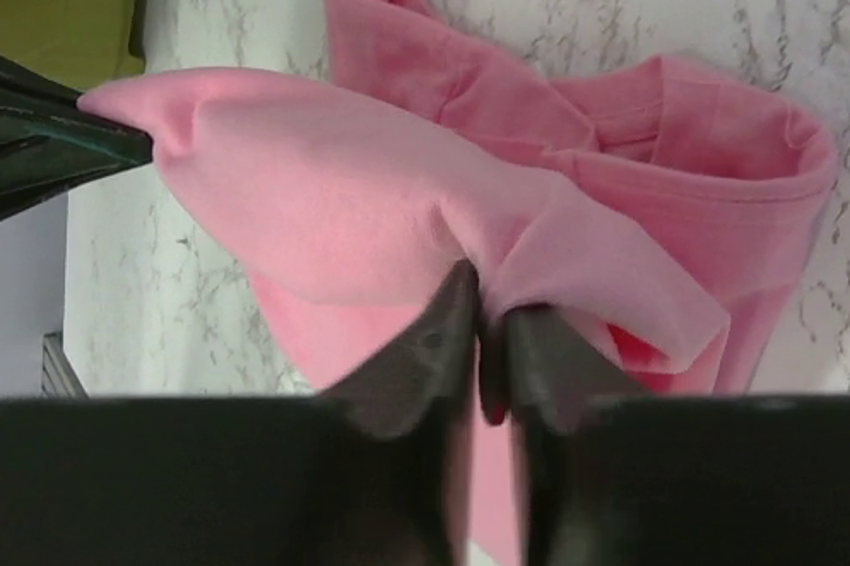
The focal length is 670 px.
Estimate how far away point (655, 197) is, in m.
0.192
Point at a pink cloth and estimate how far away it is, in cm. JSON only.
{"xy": [348, 200], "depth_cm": 17.7}
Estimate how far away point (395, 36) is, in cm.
28.4
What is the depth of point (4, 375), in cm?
79.9
